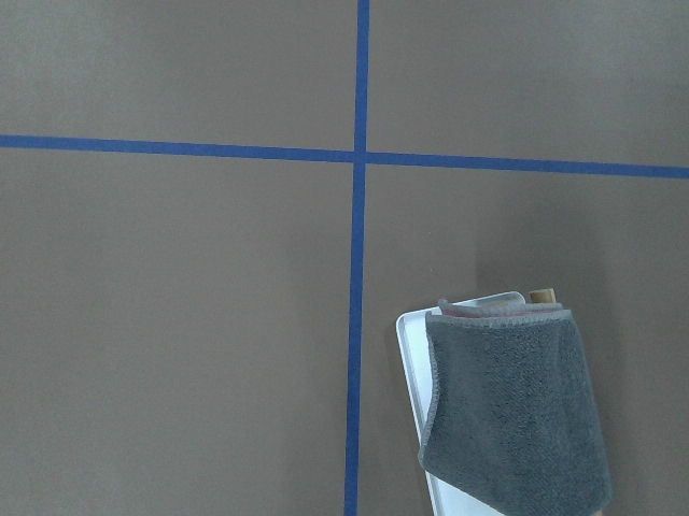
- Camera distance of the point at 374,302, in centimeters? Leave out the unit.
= 39.9
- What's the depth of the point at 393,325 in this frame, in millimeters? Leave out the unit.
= 398
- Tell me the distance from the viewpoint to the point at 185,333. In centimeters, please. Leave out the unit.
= 38.7
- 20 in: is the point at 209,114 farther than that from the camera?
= no
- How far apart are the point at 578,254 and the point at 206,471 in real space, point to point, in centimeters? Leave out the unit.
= 34.2
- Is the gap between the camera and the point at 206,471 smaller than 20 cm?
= no
